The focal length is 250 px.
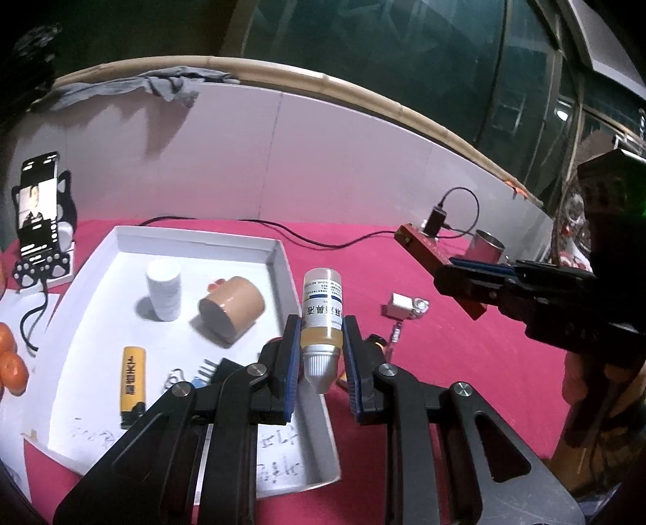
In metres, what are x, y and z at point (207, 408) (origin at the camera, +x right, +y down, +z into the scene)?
(-0.035, 0.045, 0.063)

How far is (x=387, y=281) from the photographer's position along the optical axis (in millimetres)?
400

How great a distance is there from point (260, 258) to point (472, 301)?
28.4 cm

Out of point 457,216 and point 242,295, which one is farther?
point 457,216

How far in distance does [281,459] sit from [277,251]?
0.26 meters

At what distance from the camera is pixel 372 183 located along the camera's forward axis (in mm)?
523

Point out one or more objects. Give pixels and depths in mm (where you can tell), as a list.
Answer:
- yellow lighter (133,374): 150 mm
- phone stand (66,210)
- white pill bottle (164,289): 197 mm
- brown cylinder (232,313): 208 mm
- white tray (279,259): 331 mm

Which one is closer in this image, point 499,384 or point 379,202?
point 499,384

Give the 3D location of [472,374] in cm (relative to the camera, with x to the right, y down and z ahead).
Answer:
(20.3, 14.6, 26.1)

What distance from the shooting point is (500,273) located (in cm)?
12.9

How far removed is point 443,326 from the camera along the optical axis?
1.096ft

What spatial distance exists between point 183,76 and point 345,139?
0.32 m

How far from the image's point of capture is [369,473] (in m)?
0.15

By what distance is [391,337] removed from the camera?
0.29 meters

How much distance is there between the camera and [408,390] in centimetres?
6.7

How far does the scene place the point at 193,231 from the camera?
0.30 meters

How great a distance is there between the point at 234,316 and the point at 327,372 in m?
0.14

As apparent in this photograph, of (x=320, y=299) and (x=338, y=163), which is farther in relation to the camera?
(x=338, y=163)
